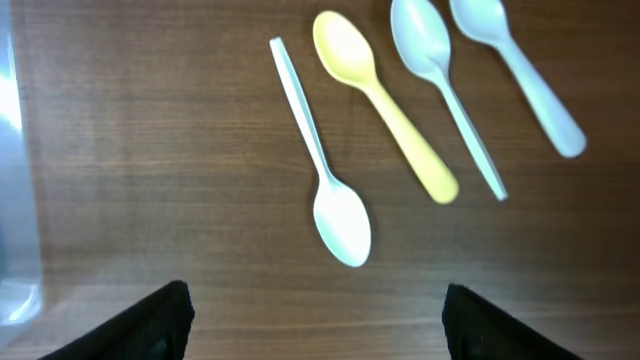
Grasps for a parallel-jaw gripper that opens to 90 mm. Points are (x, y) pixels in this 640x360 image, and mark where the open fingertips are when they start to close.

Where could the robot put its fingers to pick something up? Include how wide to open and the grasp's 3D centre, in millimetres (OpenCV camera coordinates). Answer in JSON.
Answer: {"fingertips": [[301, 225], [376, 198]], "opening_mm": 59, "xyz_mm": [16, 24, 239]}

